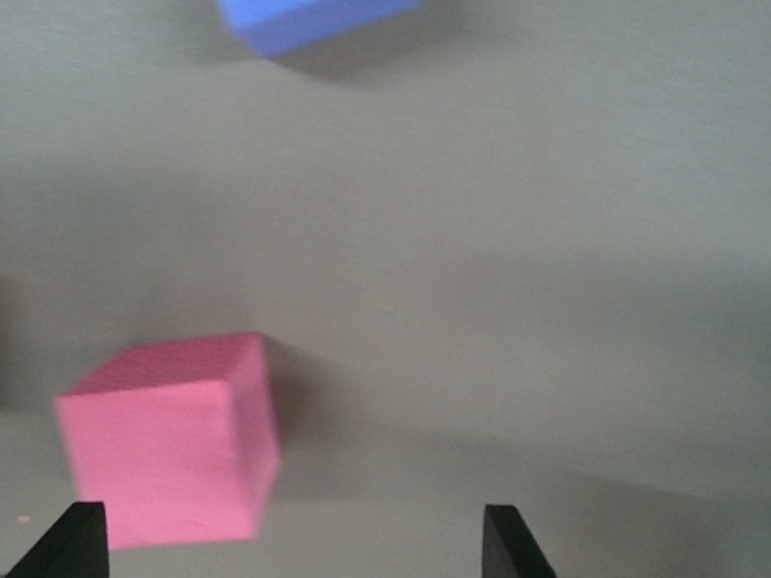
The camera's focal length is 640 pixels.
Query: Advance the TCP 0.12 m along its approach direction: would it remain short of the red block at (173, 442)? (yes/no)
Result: no
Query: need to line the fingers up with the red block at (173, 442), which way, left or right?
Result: left
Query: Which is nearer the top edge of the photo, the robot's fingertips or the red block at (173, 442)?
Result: the red block at (173, 442)
